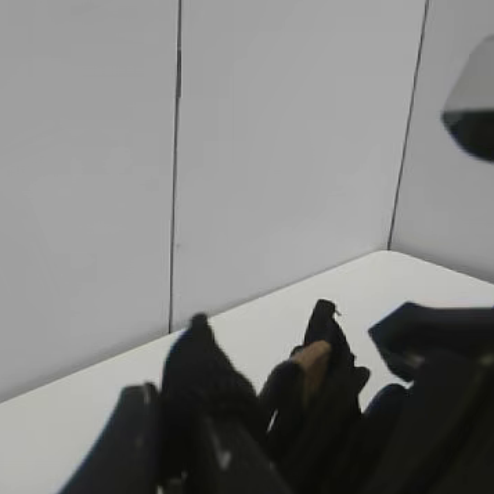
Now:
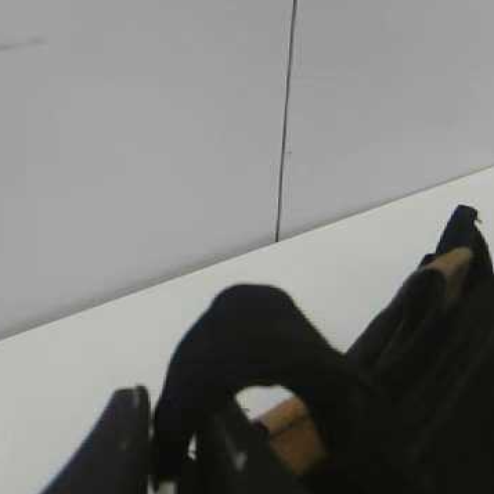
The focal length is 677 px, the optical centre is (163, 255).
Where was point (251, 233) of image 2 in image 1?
[144, 325]
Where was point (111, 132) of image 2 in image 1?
out of view
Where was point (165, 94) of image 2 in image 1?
[53, 193]
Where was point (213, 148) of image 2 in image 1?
[103, 244]
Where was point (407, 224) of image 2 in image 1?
[292, 312]
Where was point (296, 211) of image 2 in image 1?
[187, 301]
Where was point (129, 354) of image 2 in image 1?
[18, 460]
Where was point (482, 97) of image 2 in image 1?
[352, 192]
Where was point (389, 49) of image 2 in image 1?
[265, 149]
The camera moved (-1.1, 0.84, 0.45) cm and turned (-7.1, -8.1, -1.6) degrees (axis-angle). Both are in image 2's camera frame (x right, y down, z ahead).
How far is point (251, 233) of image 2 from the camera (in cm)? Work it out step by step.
Match in image 1: (144, 325)
Lens distortion: small
With the camera's turn undone = (144, 325) rotated by (7.1, 8.1, 1.6) degrees = (239, 242)
Parallax in x = 239 - 251 = -12 px
Pixels from centre = 239 - 163 = 76 px
Depth = (focal length × move right - pixels from centre × move ahead) / parallax = (677 × (-1.1) - 76 × 0.45) / (-12) = (-744.7 - 34.2) / (-12) = -778.9 / (-12) = 64.9 cm
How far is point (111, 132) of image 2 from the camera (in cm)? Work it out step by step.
Match in image 1: out of view, so can't triangulate
Estimated depth ≈ 52.7 cm
